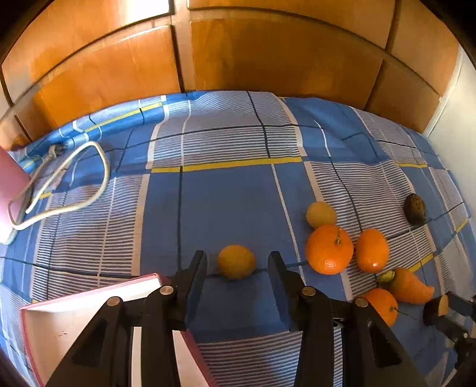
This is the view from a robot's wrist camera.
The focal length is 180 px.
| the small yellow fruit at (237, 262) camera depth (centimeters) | 12.2 |
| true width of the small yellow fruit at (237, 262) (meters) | 0.027 |
